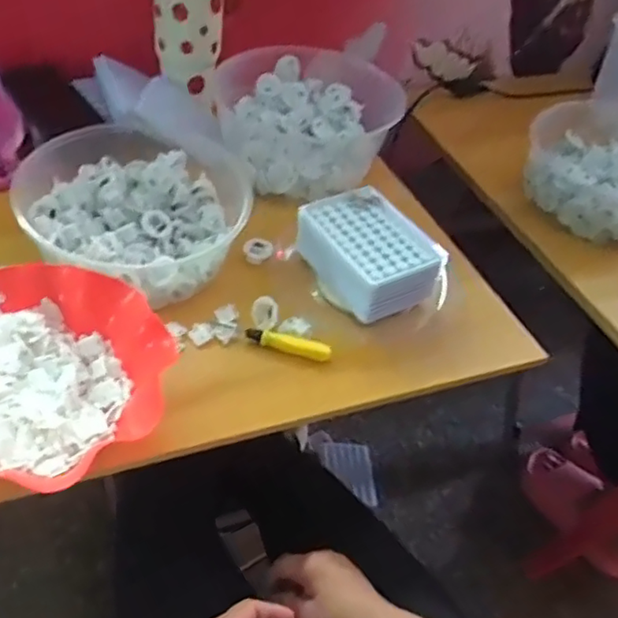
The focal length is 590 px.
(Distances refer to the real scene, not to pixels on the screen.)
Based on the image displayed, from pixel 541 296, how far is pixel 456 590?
65.9cm

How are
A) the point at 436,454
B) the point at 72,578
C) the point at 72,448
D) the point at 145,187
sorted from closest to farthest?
the point at 72,448
the point at 145,187
the point at 72,578
the point at 436,454

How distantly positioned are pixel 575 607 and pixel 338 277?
0.81m

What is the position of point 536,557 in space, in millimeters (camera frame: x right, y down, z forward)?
(440, 495, 1194)

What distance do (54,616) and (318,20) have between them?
107.2 centimetres

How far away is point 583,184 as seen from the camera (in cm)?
82.1

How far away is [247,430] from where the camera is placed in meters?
0.53

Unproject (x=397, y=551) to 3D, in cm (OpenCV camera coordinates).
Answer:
(9.5, 26.7, 64.2)

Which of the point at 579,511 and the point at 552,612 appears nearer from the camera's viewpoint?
the point at 552,612

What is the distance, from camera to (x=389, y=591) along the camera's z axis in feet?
2.08

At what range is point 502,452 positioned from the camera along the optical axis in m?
1.23

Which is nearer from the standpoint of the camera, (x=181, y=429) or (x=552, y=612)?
(x=181, y=429)

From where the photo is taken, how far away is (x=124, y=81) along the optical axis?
0.79 metres

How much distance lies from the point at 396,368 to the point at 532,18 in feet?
2.43

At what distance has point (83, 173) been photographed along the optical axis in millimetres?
647

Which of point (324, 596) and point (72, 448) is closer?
point (72, 448)

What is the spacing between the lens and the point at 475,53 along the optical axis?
3.746 feet

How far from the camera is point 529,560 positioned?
1.20m

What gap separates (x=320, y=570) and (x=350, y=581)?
27mm

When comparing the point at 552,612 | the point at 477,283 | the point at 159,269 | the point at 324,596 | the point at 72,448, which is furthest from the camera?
the point at 552,612

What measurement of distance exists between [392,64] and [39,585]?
103.5 centimetres

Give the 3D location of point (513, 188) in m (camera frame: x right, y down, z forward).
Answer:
(0.347, -0.202, 1.141)

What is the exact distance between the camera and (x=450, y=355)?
640mm
